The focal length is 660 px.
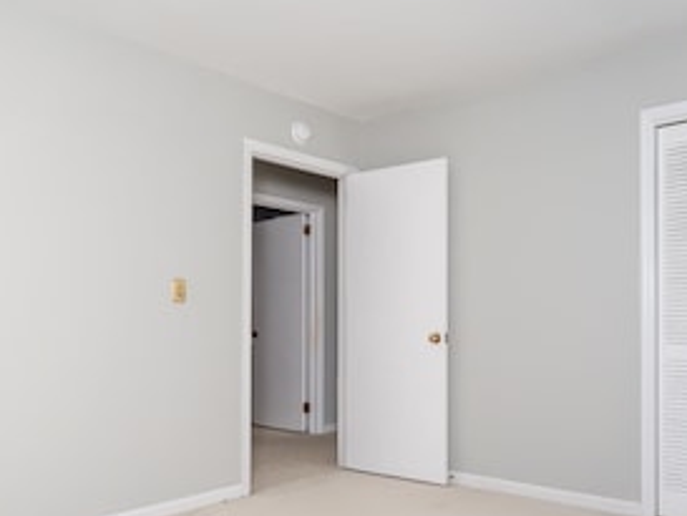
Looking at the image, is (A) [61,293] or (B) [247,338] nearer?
(A) [61,293]

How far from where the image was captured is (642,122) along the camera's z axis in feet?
10.9

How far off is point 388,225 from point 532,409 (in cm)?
154

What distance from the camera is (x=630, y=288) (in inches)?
131

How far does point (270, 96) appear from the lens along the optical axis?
4307 millimetres

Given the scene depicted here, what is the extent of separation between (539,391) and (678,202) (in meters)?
1.29

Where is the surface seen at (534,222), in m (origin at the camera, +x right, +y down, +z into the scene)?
(1.14, -0.20, 3.79)

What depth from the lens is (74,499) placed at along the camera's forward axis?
10.9 feet

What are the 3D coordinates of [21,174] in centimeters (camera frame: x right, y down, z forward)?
(-141, -36, 328)

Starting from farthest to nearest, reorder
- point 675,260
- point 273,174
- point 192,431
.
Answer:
point 273,174 > point 192,431 > point 675,260

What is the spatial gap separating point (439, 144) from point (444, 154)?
8 centimetres

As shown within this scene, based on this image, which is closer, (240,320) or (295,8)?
(295,8)

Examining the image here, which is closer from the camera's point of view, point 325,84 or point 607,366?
point 607,366

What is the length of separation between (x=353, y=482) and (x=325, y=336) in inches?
88.3

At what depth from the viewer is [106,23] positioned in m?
3.52

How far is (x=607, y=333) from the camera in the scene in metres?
3.40

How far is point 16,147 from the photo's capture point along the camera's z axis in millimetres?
3278

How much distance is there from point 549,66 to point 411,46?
0.82m

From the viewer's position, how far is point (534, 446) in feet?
12.0

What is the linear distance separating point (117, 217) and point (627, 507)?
303 cm

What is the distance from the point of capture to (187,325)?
381cm

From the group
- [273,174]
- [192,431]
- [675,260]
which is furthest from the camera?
[273,174]

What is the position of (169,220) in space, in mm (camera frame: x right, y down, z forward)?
(-893, -187, 3775)
